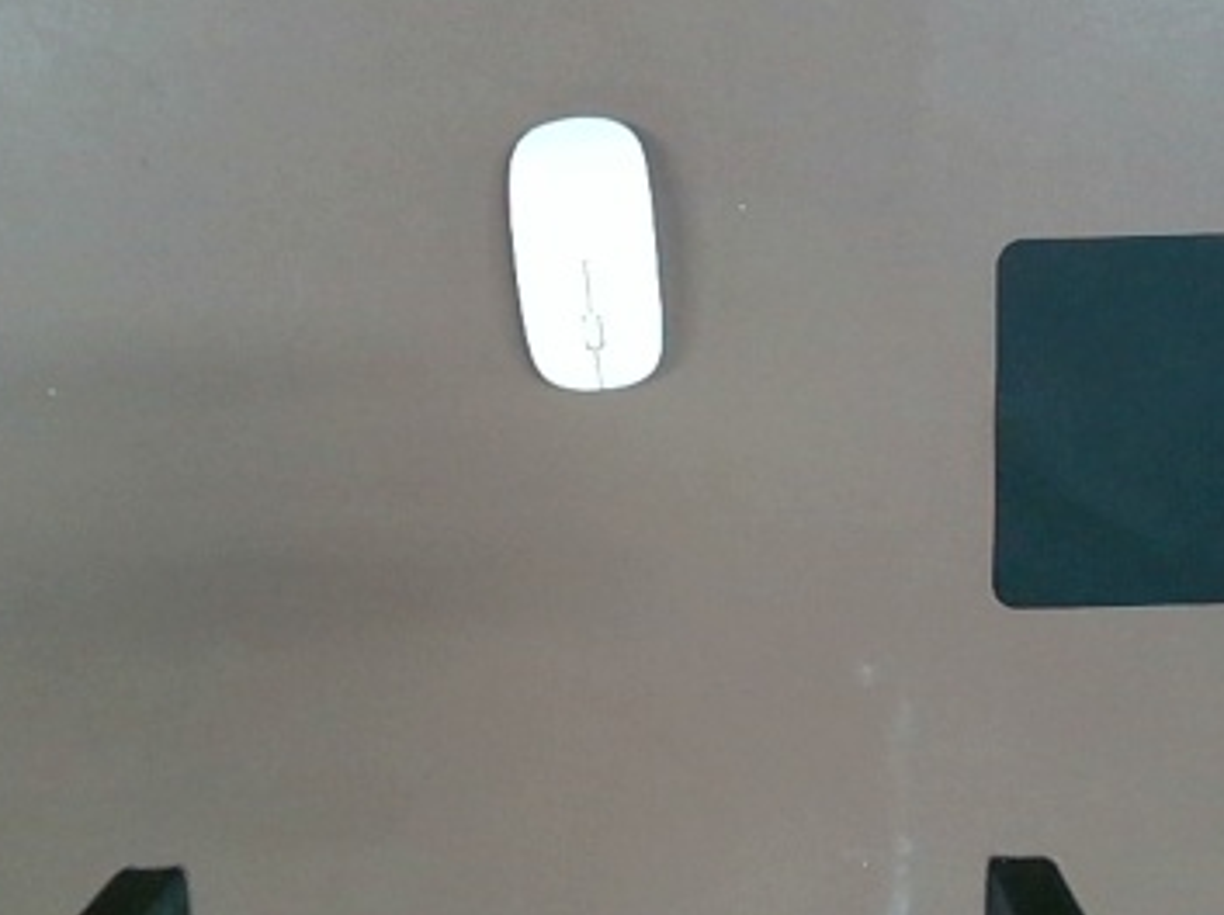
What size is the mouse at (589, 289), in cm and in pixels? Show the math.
Physical size ~ 11.3 cm
Edge pixels: (570, 117), (601, 390)
Size in the image = sqrt((601 - 570)**2 + (390 - 117)**2) = 275 px
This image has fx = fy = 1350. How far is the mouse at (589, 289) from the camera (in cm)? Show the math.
Distance from the camera = focal length * physical size / size in the image = 1350 * 11.3 / 275 = 55.5 cm
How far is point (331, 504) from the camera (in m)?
0.59
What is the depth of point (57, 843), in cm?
62.4
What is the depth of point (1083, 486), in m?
0.58
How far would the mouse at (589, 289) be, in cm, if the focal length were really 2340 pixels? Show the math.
Distance from the camera = focal length * physical size / size in the image = 2340 * 11.3 / 275 = 96.2 cm
